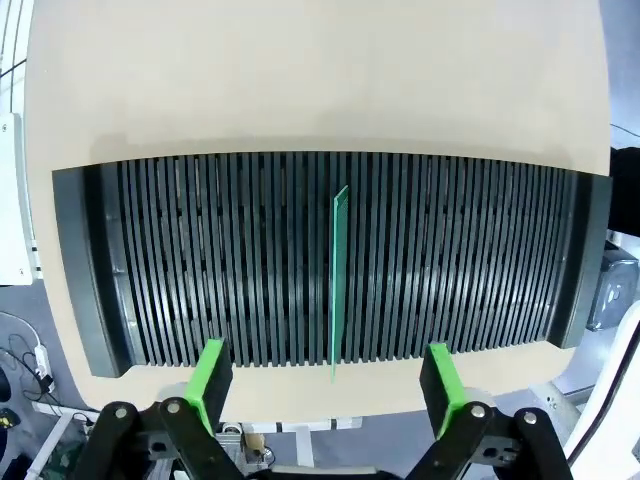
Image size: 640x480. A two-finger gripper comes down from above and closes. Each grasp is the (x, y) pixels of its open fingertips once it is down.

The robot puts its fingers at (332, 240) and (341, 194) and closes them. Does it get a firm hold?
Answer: No

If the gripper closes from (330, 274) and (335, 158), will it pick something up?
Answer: No

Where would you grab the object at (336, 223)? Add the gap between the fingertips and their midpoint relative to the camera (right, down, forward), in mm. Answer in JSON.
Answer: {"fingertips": [[312, 220], [360, 215]], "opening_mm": 35, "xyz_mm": [12, -23, 264]}

